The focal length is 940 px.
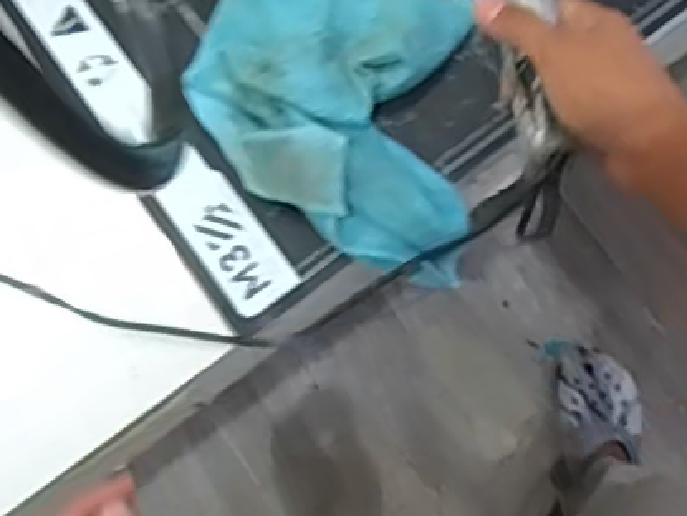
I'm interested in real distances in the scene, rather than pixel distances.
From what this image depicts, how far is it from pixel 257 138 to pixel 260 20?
8.9 cm

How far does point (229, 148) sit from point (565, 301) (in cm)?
86.0

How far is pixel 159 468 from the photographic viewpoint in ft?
4.493

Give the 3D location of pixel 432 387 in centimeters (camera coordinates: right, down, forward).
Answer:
(12.8, 18.4, 135.4)

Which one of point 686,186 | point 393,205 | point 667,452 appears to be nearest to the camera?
point 686,186

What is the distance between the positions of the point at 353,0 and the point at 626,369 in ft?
2.903

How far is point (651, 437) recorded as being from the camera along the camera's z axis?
1.333 m

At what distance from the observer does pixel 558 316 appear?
1.357 m

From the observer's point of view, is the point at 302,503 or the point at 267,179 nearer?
the point at 267,179

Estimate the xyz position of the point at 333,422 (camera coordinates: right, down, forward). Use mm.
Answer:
(-14, 232, 1350)

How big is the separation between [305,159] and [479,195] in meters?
0.137

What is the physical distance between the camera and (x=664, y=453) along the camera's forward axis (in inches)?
52.24

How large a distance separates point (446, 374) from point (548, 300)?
0.601 feet

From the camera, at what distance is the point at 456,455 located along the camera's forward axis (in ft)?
4.388

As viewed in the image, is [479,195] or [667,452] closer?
[479,195]

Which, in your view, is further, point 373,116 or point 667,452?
point 667,452

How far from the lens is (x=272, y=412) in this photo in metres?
1.345

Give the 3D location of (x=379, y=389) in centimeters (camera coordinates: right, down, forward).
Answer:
(5.2, 18.7, 135.7)

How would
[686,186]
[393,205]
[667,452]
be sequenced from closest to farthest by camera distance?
[686,186]
[393,205]
[667,452]

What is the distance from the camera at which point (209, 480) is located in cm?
135.2

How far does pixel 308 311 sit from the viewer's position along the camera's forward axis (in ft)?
2.004

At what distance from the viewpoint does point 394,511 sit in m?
1.328

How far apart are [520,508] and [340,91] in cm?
88.8
